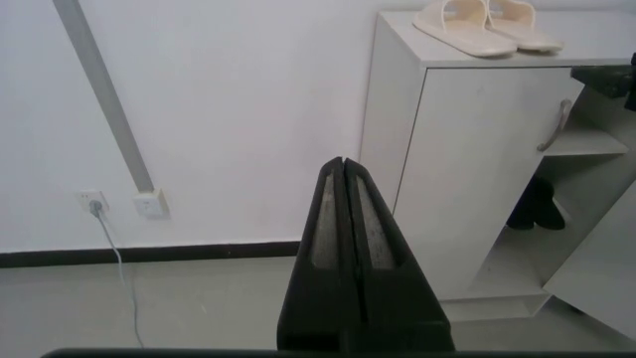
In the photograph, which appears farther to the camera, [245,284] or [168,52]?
[245,284]

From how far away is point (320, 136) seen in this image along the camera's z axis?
751mm

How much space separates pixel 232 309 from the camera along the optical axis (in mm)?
885

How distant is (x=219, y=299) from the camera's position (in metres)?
0.900

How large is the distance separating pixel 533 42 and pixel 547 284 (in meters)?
0.647

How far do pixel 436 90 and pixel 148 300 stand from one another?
35.55 inches

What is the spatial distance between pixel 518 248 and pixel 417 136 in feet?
2.171

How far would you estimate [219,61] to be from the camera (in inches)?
24.89

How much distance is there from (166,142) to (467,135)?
61.5 cm

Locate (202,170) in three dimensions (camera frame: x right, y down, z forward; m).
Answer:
(-0.277, -0.026, 0.782)

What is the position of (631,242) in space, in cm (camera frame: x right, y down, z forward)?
(61.6, 12.0, 62.9)

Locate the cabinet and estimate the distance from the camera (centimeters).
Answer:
[394,118], 50.8 centimeters

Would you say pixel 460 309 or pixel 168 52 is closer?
pixel 168 52

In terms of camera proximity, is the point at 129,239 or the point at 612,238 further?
the point at 129,239

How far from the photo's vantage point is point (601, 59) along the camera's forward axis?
402mm

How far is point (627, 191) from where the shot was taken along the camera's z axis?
58.5 cm

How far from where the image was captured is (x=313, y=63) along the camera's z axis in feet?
2.139

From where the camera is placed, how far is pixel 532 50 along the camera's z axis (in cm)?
41.3
